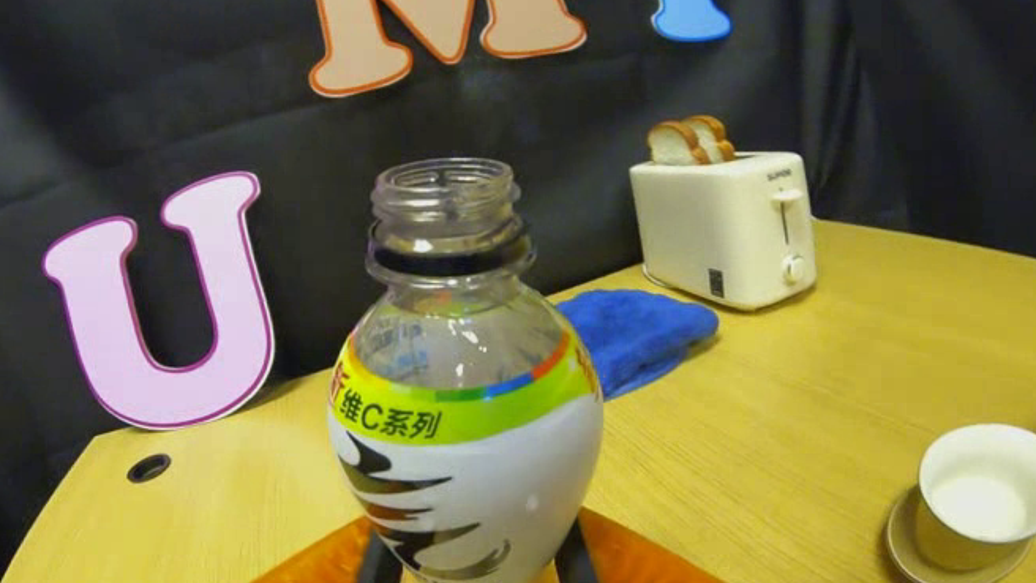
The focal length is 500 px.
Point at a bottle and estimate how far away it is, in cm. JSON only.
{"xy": [466, 394], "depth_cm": 7.6}
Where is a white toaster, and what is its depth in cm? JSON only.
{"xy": [725, 220], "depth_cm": 41.2}
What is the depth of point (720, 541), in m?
0.19
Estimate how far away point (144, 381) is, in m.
0.45
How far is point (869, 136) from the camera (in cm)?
59.6
